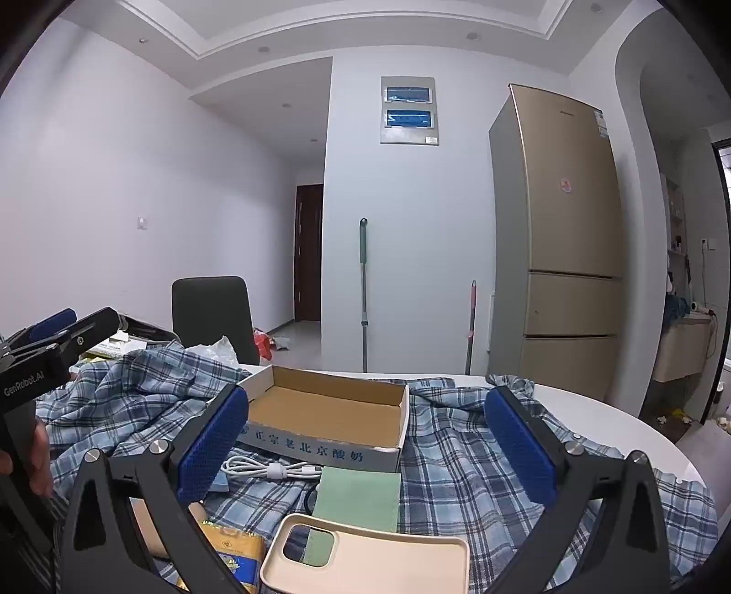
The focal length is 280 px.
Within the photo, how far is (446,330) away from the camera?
4.799 feet

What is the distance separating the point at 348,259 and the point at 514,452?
1454mm

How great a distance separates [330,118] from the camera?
1.40m

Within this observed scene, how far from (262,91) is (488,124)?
1783 mm

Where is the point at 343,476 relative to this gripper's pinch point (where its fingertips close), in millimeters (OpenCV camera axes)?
(-19, 113, 82)

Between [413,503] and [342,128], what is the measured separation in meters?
1.70

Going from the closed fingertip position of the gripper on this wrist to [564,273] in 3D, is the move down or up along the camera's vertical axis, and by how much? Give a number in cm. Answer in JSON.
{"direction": "up", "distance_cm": 16.1}

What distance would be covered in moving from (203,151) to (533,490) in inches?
108.62

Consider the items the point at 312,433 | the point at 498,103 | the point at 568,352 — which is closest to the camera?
the point at 312,433

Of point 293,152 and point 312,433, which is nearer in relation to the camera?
point 312,433

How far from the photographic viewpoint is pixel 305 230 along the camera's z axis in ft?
13.71

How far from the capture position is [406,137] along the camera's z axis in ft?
4.45

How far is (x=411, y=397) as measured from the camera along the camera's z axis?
441mm

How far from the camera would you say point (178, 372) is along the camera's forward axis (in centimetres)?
38.0

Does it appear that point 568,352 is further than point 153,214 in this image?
No

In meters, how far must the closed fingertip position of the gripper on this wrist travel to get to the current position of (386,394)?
0.32

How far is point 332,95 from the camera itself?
1369 mm

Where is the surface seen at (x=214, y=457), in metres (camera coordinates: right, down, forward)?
(-0.050, 0.051, 0.074)

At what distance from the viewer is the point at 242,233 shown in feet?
9.13

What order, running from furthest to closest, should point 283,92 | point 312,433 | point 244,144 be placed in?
point 244,144 > point 283,92 > point 312,433

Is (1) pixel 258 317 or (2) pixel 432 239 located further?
(1) pixel 258 317

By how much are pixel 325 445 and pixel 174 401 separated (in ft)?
0.89

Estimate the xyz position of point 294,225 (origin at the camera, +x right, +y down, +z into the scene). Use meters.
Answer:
(-1.085, -1.242, 4.194)

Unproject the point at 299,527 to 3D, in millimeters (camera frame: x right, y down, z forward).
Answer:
(-56, 195, 185)

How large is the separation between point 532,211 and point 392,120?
96.8 centimetres

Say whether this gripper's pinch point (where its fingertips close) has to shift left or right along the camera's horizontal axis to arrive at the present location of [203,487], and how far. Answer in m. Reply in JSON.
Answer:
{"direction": "left", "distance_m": 0.052}

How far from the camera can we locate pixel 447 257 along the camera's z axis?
1.42 meters
